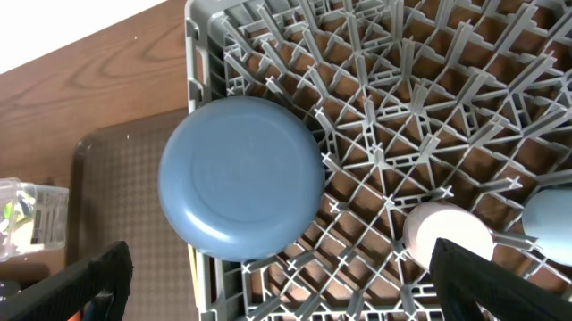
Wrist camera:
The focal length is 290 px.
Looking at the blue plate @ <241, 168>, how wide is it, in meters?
0.179 meters
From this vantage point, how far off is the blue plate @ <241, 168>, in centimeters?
30.9 centimeters
